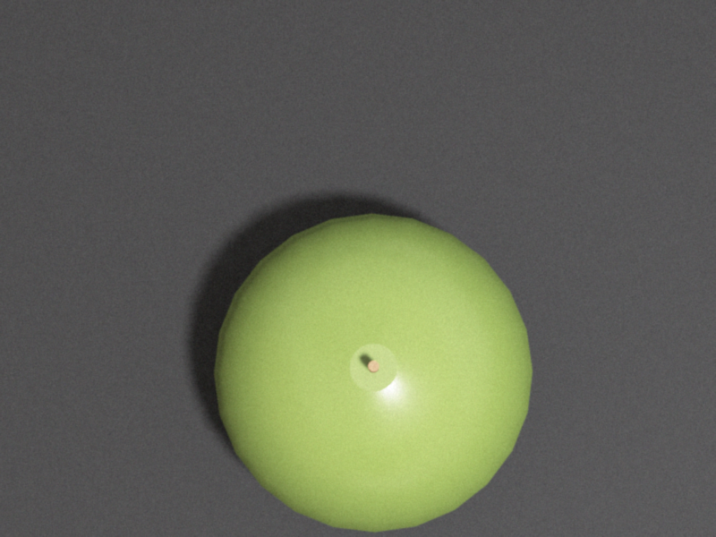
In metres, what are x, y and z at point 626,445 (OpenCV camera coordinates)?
(0.071, 0.046, 0.707)

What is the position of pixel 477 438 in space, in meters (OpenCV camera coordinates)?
(0.029, 0.041, 0.646)

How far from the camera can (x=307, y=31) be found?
0.716 m

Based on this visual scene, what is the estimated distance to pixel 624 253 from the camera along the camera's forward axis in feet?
2.333

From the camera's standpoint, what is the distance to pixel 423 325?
63.9 centimetres

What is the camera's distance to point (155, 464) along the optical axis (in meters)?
0.707

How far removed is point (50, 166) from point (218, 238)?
4.9cm

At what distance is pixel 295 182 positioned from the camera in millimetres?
713

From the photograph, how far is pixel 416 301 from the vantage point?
0.641 metres

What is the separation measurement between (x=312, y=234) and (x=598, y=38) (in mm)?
107

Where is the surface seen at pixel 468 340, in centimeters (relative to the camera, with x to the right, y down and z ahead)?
(2.6, 1.7, 64.3)

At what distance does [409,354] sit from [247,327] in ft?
0.137

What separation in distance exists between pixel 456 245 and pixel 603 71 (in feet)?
0.271

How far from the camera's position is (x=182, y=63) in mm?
715

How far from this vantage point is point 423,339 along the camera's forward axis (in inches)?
25.13

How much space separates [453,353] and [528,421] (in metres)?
0.074

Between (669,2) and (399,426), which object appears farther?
(669,2)

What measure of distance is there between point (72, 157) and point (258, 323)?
0.093m

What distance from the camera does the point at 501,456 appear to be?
25.98 inches

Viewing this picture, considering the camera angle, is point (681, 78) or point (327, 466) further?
point (681, 78)

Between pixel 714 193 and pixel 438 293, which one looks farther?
pixel 714 193
